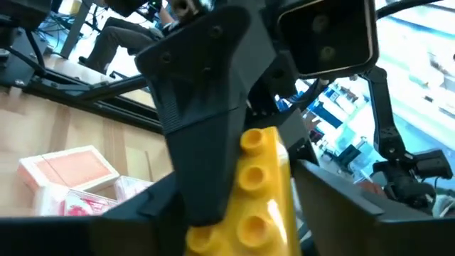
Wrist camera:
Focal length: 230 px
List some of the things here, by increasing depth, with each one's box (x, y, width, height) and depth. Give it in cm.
1. pink white box: [35, 184, 82, 32], 21.9 cm
2. pink white box: [114, 176, 39, 26], 29.1 cm
3. pink white box: [18, 146, 101, 47], 29.5 cm

